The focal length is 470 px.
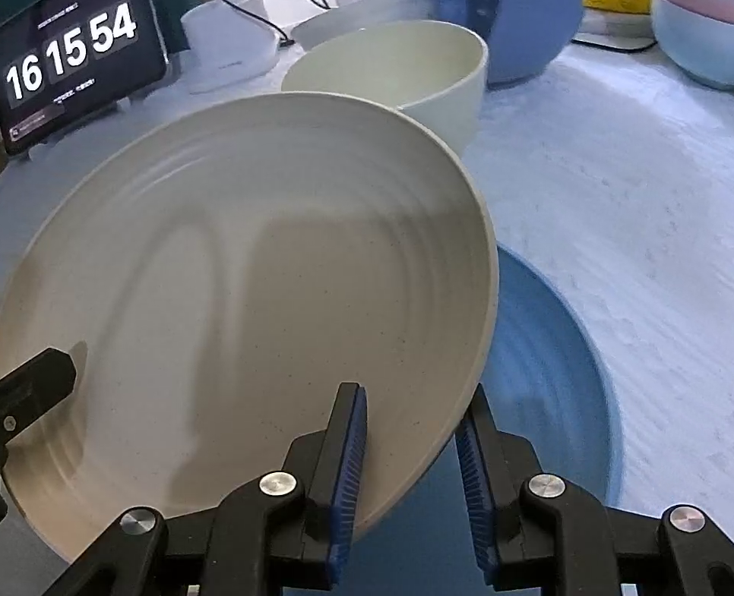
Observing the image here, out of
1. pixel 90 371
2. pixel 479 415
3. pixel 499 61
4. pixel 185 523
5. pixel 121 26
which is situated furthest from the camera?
pixel 121 26

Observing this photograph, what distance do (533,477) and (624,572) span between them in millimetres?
25

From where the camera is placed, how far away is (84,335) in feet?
0.555

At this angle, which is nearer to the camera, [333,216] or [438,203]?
[438,203]

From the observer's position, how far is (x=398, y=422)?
12.0cm

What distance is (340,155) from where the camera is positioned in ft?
0.587

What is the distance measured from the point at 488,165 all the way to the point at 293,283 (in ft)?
0.497

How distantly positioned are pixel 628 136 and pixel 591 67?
0.326 ft

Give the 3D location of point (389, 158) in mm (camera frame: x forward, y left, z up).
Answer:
(166, -8, 51)

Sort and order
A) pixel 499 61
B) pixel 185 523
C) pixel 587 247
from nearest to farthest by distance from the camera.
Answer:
1. pixel 185 523
2. pixel 587 247
3. pixel 499 61

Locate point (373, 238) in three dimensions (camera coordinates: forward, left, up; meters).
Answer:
(0.164, -0.002, 0.021)

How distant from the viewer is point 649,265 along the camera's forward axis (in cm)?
19.2

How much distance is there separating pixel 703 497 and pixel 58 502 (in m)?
0.226

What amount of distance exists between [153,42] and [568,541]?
1.826ft

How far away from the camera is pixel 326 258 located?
0.169 meters

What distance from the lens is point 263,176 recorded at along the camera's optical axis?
189 mm

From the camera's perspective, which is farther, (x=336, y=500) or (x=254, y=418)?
(x=254, y=418)

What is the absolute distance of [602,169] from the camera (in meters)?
0.237

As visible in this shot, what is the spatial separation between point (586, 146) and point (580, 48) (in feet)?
0.480

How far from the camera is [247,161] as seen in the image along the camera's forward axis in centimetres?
19.2

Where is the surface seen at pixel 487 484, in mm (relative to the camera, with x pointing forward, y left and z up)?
(79, -21, -34)

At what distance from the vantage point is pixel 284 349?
0.158 m
